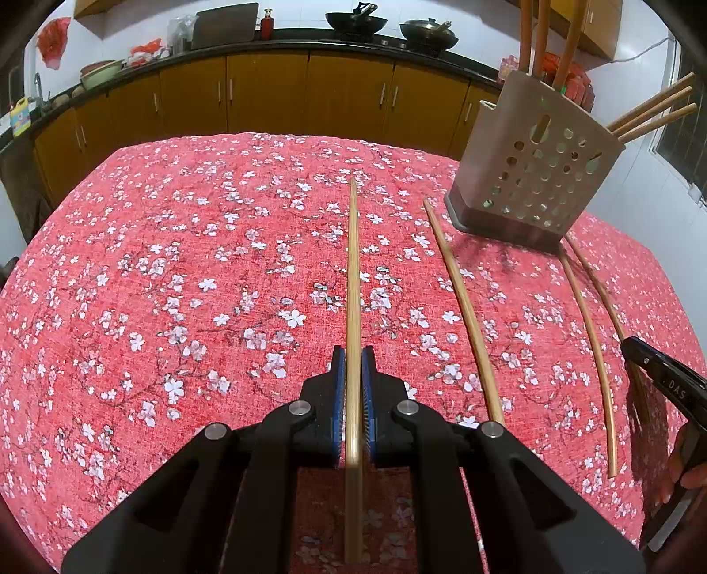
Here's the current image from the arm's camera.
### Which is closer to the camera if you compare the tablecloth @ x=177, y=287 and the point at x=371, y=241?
the tablecloth @ x=177, y=287

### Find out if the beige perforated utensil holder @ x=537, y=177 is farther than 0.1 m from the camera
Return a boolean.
true

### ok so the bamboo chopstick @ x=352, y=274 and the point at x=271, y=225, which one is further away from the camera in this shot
the point at x=271, y=225

